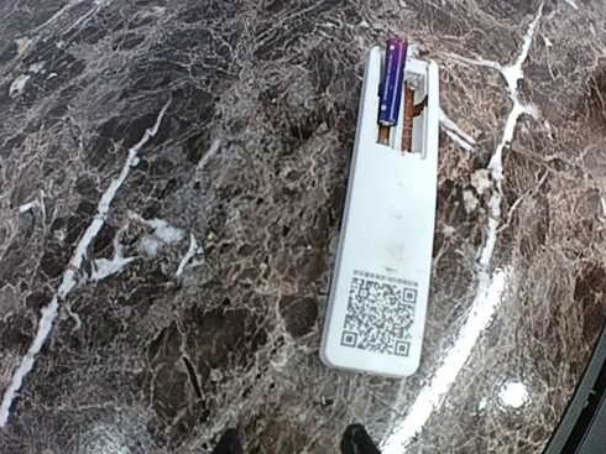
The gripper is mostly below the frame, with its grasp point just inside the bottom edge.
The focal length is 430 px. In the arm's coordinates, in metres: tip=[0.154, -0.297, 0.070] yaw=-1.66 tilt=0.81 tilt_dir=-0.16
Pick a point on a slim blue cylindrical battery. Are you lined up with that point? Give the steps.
Slim blue cylindrical battery: at (392, 84)
Where the gripper would land if lowered straight down: (283, 422)
Gap right in the image ≈ 0.050 m
Gap up in the image ≈ 0.139 m
Image right, in the arm's axes = (cos(yaw), sin(yaw)) = (cos(-1.66), sin(-1.66)) = (-0.089, -0.996)
Image up, in the arm's axes = (-sin(yaw), cos(yaw)) = (0.996, -0.089)
Move = gap right × image right + gap up × image up = 0.050 × (-0.089, -0.996) + 0.139 × (0.996, -0.089) = (0.134, -0.062) m
Target = tip + move = (0.154, -0.297) + (0.134, -0.062) = (0.288, -0.359) m
Distance to move = √(0.134² + (-0.062)²) = 0.148 m
Lined up (within 0.02 m)? 0.148 ≥ 0.02, so no
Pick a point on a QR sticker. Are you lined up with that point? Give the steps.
QR sticker: at (382, 307)
Where the gripper would land if lowered straight down: (283, 422)
Gap right in the image ≈ 0.035 m
Gap up in the image ≈ 0.040 m
Image right, in the arm's axes = (cos(yaw), sin(yaw)) = (cos(-1.66), sin(-1.66)) = (-0.089, -0.996)
Image up, in the arm's axes = (-sin(yaw), cos(yaw)) = (0.996, -0.089)
Move = gap right × image right + gap up × image up = 0.035 × (-0.089, -0.996) + 0.040 × (0.996, -0.089) = (0.037, -0.038) m
Target = tip + move = (0.154, -0.297) + (0.037, -0.038) = (0.191, -0.335) m
Distance to move = √(0.037² + (-0.038)²) = 0.053 m
Lined up (within 0.02 m)? 0.053 ≥ 0.02, so no
